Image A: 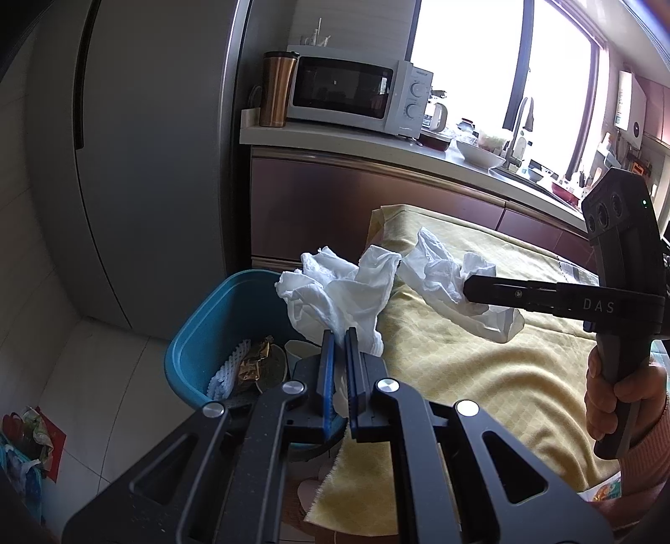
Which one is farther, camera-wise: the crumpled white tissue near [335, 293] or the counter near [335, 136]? the counter
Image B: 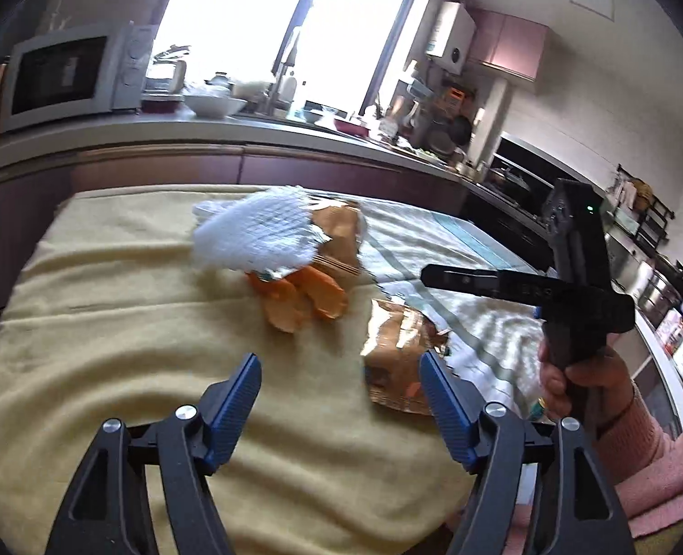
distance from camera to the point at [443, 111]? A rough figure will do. 173 cm
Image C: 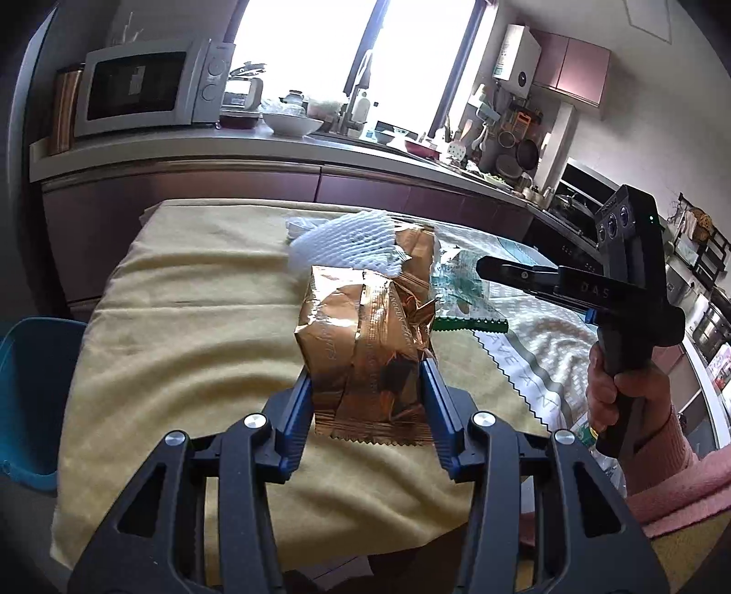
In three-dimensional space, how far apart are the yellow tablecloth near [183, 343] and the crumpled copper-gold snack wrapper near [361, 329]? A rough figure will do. 14 cm
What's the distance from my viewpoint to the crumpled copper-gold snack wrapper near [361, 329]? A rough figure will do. 12 cm
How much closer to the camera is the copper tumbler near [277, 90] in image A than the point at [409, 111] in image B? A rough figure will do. 105 cm
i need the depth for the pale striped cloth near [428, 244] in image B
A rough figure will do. 47 cm
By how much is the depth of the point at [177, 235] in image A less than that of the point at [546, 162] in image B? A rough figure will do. 87 cm
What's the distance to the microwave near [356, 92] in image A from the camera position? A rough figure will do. 62 cm
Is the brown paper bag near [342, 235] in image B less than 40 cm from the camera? yes
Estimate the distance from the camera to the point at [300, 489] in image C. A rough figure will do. 12 cm
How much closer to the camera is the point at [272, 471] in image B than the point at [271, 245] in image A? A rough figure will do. 60 cm
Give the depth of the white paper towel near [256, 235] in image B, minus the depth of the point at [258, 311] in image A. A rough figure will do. -14 cm
